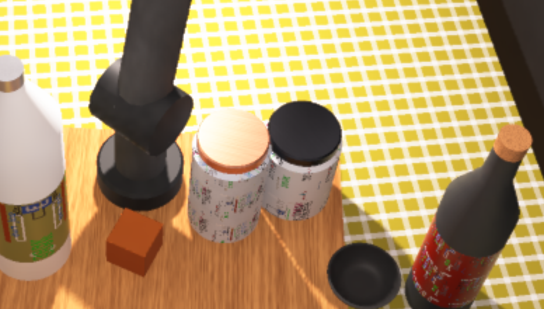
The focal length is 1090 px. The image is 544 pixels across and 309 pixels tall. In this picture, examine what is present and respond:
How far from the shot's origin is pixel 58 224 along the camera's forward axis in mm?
1118

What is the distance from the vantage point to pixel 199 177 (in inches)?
44.93

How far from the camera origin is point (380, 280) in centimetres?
122.0

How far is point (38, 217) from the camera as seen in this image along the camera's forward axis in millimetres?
1079

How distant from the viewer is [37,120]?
984mm

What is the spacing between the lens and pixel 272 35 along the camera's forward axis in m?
1.416
